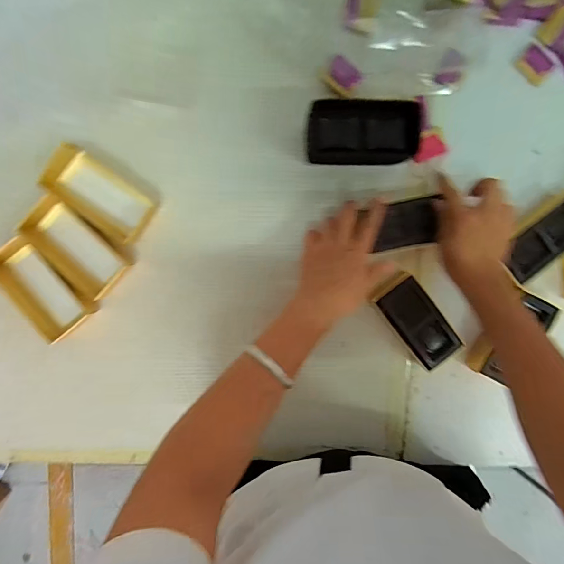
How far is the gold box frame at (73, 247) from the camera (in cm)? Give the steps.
Edge pixels: (31, 210), (113, 285)
Real span ≈ 12.8 cm
Span in the image = √((113 - 31)² + (285 - 210)²) = 111 px
Focal length ≈ 370 px
Distance from the camera = focal length · real span / span in the image = 370 · 12.8 / 111 = 42.7 cm
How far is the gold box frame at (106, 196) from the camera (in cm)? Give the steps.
Edge pixels: (48, 161), (148, 226)
Real span ≈ 13.6 cm
Span in the image = √((148 - 48)² + (226 - 161)²) = 119 px
Distance from the camera = focal length · real span / span in the image = 370 · 13.6 / 119 = 42.3 cm
